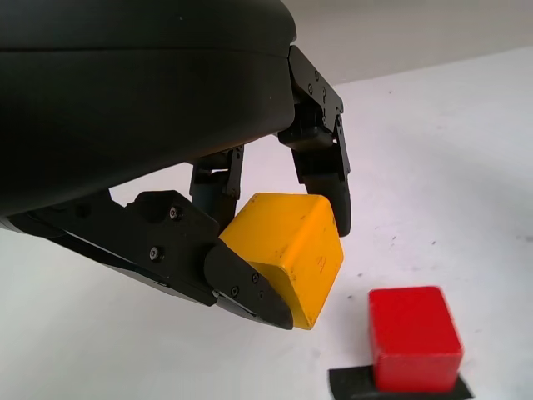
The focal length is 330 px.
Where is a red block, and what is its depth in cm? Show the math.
Location: (417, 349)
Edges: (371, 343), (458, 338)
Span in the image = √((458 − 371)² + (343 − 338)²) = 87 px
Actual span ≈ 5.0 cm
Depth = focal length × actual span / span in the image = 330 × 5.0 / 87 = 19.0 cm
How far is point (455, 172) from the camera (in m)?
0.364
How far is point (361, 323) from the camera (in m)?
0.262
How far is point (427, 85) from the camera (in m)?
0.518
